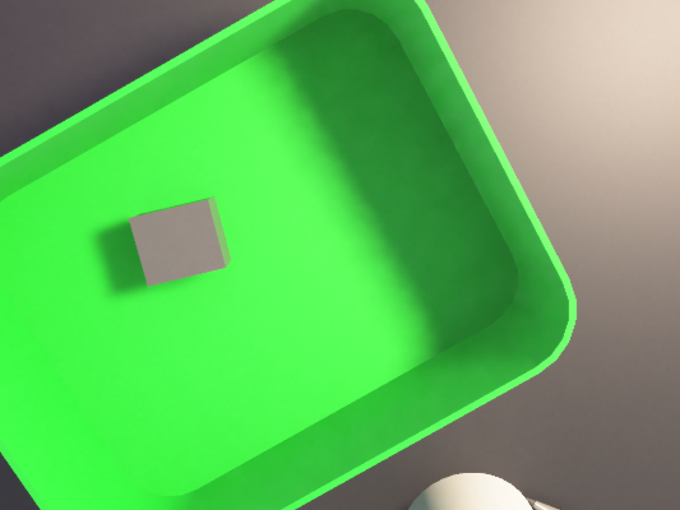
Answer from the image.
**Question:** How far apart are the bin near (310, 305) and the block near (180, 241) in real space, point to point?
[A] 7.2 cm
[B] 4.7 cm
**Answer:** A

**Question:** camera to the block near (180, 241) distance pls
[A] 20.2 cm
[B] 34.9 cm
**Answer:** B

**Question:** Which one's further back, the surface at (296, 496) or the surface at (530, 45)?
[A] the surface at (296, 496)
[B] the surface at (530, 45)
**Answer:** B

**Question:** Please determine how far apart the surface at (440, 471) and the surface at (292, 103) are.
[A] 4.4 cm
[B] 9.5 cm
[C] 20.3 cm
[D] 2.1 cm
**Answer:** C

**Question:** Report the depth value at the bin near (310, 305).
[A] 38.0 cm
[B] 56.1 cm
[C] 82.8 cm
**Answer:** A

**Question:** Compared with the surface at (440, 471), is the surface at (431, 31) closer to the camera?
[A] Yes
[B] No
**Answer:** A

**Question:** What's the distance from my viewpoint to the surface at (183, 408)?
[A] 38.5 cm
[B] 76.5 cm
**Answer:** A

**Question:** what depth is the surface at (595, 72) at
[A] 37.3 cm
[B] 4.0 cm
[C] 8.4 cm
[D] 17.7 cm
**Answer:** A

